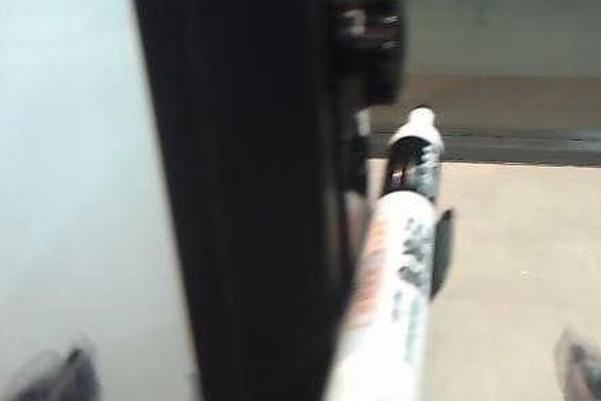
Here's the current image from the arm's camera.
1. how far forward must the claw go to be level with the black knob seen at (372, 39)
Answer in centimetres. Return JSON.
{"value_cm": 3.0}
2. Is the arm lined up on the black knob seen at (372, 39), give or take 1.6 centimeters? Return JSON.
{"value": false}
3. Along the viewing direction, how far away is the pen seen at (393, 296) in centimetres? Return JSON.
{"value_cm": 11.4}
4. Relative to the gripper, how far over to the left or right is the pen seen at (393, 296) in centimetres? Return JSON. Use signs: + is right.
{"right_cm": 1.0}
